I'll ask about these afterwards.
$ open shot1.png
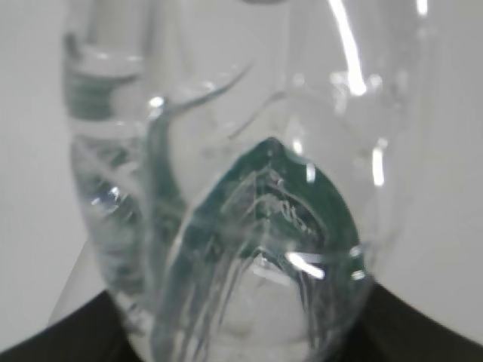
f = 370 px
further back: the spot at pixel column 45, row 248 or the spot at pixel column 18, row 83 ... The spot at pixel column 45, row 248
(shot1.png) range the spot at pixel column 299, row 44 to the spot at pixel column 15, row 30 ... 308 millimeters
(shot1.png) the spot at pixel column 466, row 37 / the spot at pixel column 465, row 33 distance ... 4 millimeters
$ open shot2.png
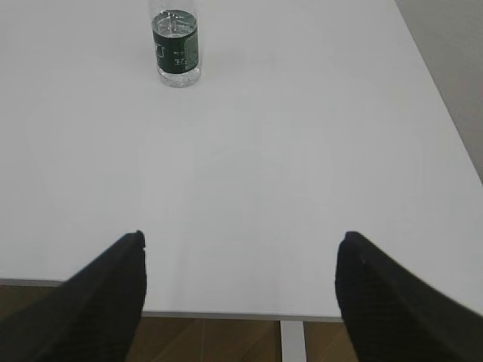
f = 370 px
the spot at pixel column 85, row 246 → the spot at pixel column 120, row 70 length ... 271 millimeters
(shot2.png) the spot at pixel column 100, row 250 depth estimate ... 362 millimeters
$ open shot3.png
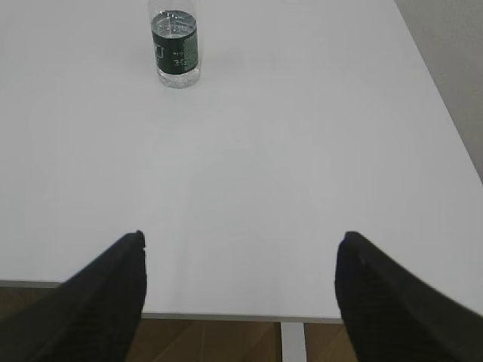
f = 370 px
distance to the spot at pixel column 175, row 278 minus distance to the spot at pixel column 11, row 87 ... -140 millimeters
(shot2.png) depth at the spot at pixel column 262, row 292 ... 348 millimeters
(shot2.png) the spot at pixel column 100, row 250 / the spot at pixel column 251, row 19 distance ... 455 millimeters
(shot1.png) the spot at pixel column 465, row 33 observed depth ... 324 millimeters
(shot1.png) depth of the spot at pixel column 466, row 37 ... 324 millimeters
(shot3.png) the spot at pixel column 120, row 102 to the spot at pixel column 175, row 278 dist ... 255 millimeters
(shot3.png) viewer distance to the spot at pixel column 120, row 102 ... 488 millimeters
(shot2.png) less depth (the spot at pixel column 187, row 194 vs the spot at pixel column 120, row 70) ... The spot at pixel column 187, row 194
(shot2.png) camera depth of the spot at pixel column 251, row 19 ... 631 millimeters
